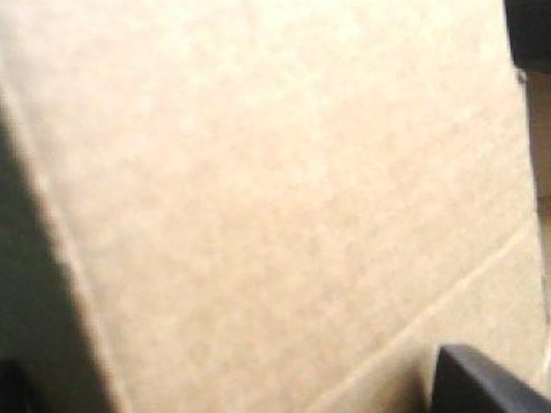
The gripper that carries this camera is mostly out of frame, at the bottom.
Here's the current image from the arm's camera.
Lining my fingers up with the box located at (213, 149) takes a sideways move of 0.1 in left.
